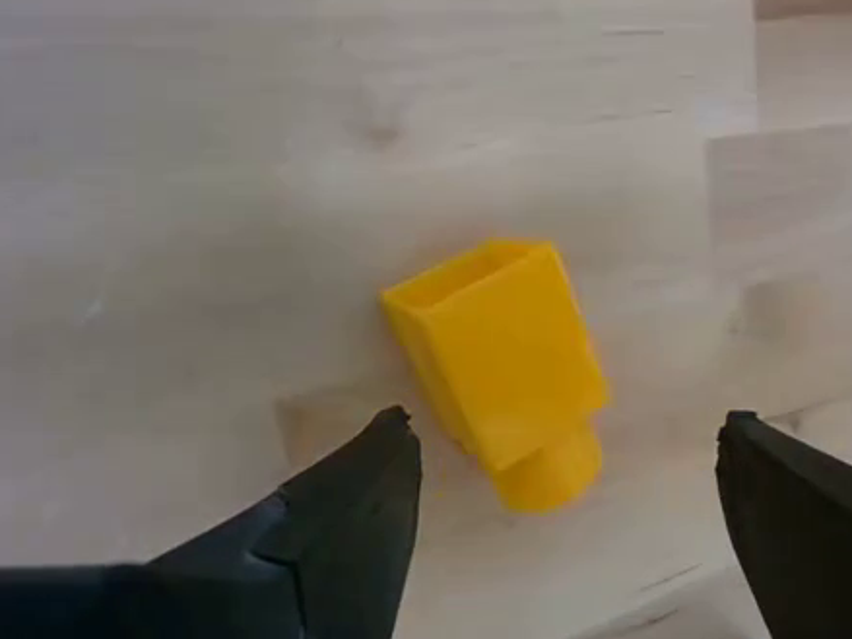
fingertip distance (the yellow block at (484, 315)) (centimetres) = 2.8
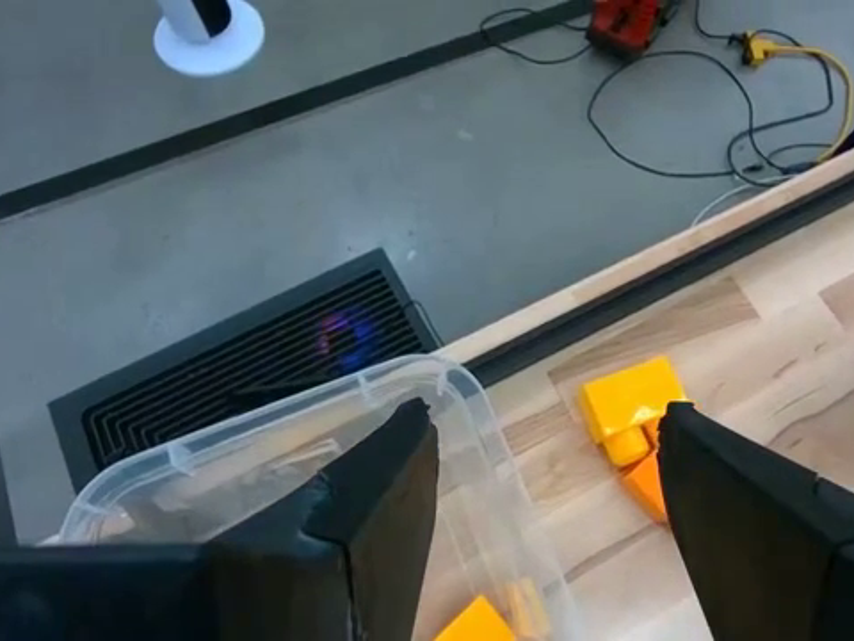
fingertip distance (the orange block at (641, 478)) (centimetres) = 28.6
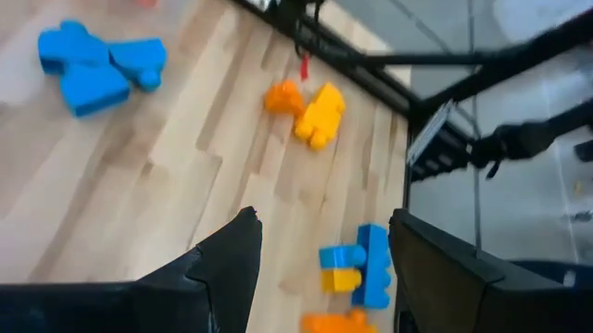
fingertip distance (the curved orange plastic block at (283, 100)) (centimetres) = 38.1
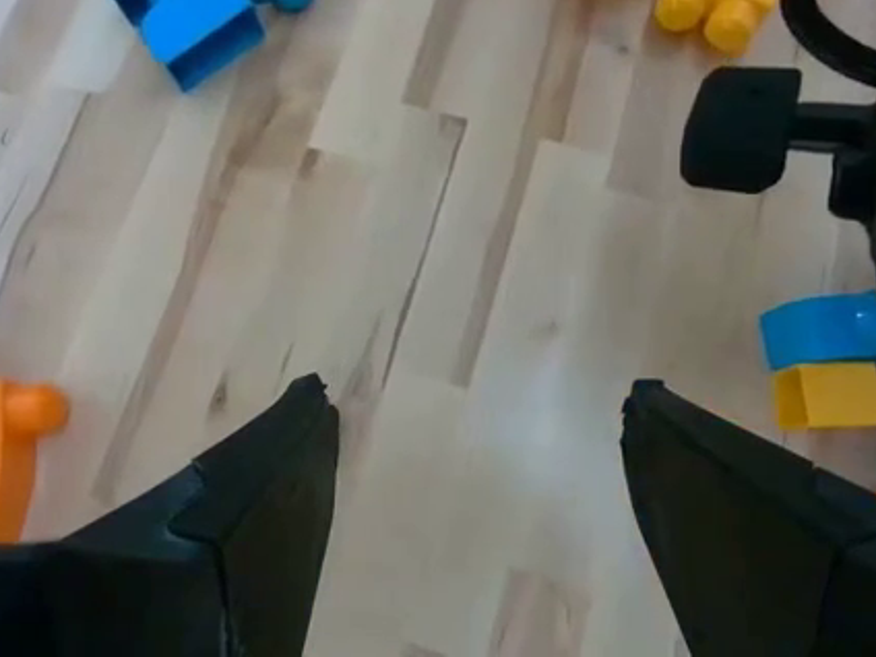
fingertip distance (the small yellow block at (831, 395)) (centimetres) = 28.8
